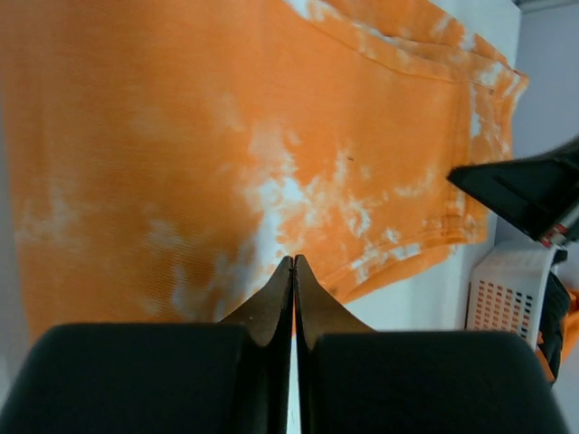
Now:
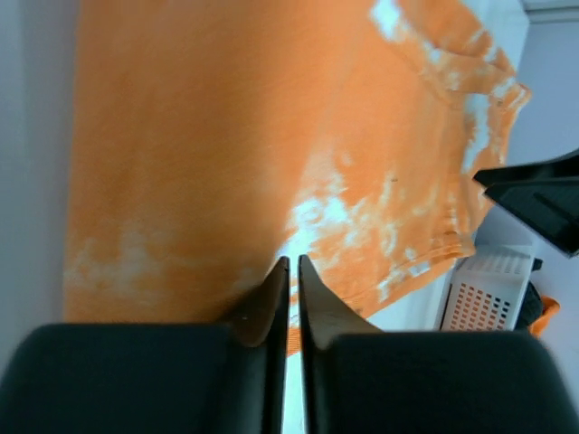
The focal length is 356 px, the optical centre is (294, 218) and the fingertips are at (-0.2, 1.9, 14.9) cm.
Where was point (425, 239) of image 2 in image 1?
[416, 221]
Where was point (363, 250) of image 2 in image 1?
[325, 229]
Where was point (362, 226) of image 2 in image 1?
[320, 204]
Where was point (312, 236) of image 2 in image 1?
[278, 219]
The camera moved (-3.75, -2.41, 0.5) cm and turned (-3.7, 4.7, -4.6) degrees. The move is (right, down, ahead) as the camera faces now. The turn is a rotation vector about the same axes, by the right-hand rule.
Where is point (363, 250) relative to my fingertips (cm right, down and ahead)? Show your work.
In image 1: (325, 229)
Lens distortion: small
Corrected for the turn = (325, 229) rotated by (3.7, -4.7, 4.6) degrees = (296, 207)
Parallax in x = 296 - 363 = -67 px
Pixels from centre = 296 - 294 = 2 px
Depth = (focal length · move right - pixels from centre · move ahead) / parallax = (356 · (-3.75) - 2 · 0.5) / (-67) = (-1335 - 1) / (-67) = -1336 / (-67) = 19.9 cm
Right of the camera = (x - centre x) · depth / focal length = (363 - 294) · 19.9 / 356 = 3.9 cm
Down from the camera = (y - centre y) · depth / focal length = (250 - 218) · 19.9 / 356 = 1.8 cm
From the fingertips = (right, down, depth) - fingertips = (3.9, 1.8, 19.9) - (-0.2, 1.9, 14.9) = (4.1, -0.1, 5.0) cm
Would the fingertips close on that exact spot? no
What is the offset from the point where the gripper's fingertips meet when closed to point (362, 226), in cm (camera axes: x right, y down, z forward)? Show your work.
In image 1: (320, 204)
Lens distortion: small
Corrected for the turn = (320, 204) rotated by (3.7, -4.7, 4.6) degrees = (293, 182)
Parallax in x = 293 - 362 = -69 px
Pixels from centre = 293 - 294 = -1 px
Depth = (focal length · move right - pixels from centre · move ahead) / parallax = (356 · (-3.75) - (-1) · 0.5) / (-69) = (-1335 - (-0.5)) / (-69) = -1334.5 / (-69) = 19.3 cm
Right of the camera = (x - centre x) · depth / focal length = (362 - 294) · 19.3 / 356 = 3.7 cm
Down from the camera = (y - centre y) · depth / focal length = (226 - 218) · 19.3 / 356 = 0.4 cm
From the fingertips = (right, down, depth) - fingertips = (3.7, 0.4, 19.3) - (-0.2, 1.9, 14.9) = (3.9, -1.5, 4.4) cm
Would the fingertips close on that exact spot? no
